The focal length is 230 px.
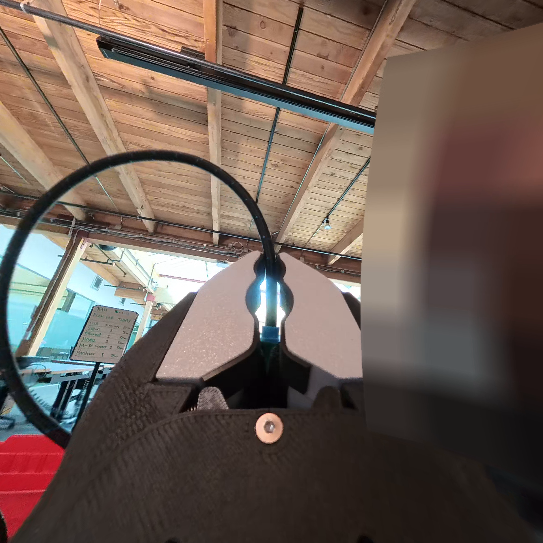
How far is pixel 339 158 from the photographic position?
9.403ft

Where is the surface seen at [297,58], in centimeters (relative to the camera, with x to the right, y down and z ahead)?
(23.0, -185.5, 198.3)

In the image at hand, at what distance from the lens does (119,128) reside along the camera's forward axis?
2766 mm

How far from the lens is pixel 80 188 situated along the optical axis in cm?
386.6

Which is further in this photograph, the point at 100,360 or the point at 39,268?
the point at 39,268

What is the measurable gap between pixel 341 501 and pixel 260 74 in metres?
2.794

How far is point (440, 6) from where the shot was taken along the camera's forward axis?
162.5 centimetres

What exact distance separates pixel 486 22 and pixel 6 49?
409.3 cm

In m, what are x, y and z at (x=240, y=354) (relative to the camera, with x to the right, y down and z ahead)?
(-0.009, 0.025, 0.070)

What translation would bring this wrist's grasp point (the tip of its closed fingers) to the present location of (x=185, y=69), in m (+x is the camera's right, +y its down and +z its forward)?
(-0.664, -1.550, 1.620)

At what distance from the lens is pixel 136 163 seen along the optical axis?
3.252 m

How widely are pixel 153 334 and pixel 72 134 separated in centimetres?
416.1

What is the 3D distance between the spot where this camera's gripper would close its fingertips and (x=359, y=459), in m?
0.111

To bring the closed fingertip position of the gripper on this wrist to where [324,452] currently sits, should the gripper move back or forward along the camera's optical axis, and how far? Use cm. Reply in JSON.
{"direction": "back", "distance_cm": 9.8}

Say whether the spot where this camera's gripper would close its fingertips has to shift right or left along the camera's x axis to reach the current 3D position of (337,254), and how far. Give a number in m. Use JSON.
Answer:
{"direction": "right", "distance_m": 1.297}

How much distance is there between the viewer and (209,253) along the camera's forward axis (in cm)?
469.4

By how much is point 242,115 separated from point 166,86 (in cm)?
77.6

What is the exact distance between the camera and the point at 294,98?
1.915 metres

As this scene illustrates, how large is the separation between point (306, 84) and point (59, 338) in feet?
20.243

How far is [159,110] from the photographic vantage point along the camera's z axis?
8.241 ft

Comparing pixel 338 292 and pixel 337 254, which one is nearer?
pixel 338 292

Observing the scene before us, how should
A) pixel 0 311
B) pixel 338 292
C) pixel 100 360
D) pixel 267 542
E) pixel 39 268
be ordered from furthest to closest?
pixel 39 268, pixel 100 360, pixel 0 311, pixel 338 292, pixel 267 542

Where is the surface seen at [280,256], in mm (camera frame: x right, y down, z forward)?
(5, -8, 120)

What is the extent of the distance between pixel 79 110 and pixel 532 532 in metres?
3.945

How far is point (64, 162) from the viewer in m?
3.346

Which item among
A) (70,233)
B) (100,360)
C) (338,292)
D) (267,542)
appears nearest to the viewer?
(267,542)

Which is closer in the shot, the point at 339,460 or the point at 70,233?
the point at 339,460
